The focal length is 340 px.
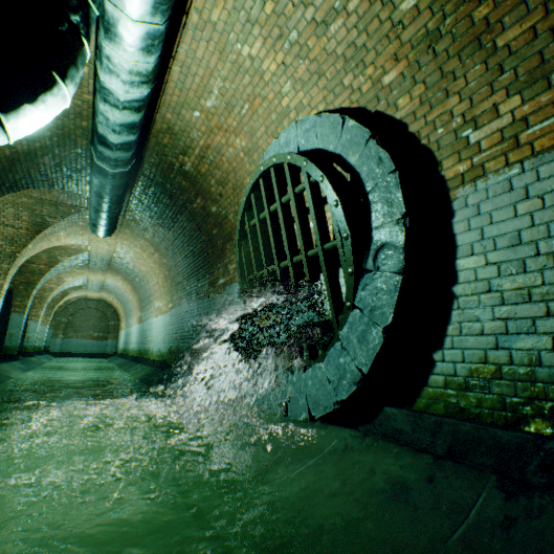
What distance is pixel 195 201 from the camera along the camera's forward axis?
734 centimetres

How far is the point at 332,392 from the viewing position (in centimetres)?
305

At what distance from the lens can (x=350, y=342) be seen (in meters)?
2.93

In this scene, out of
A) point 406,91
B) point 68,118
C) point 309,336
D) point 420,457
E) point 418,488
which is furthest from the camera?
point 68,118

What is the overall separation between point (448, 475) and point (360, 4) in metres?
3.76

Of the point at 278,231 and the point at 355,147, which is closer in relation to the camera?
the point at 355,147

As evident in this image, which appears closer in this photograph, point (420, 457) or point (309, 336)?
point (420, 457)

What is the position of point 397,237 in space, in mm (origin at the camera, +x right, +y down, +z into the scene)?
(955, -318, 2604)

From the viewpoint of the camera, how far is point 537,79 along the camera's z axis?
2033 millimetres

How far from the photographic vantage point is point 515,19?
6.94 ft

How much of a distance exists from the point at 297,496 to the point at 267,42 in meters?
4.39

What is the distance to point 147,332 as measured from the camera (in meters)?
15.2

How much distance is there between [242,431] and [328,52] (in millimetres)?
4148

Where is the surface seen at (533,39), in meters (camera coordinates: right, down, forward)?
(1.66, -1.54, 2.04)

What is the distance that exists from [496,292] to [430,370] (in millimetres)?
760

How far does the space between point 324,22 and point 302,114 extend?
981 millimetres

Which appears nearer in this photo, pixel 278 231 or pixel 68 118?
pixel 278 231

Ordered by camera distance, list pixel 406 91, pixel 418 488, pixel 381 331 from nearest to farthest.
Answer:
pixel 418 488 < pixel 381 331 < pixel 406 91

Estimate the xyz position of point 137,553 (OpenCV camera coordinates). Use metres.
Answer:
(-0.77, 1.53, 1.96)

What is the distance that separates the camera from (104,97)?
13.0 ft

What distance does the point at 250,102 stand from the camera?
14.7 feet

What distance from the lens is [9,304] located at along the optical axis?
2612cm

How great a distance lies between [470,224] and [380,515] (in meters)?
1.96
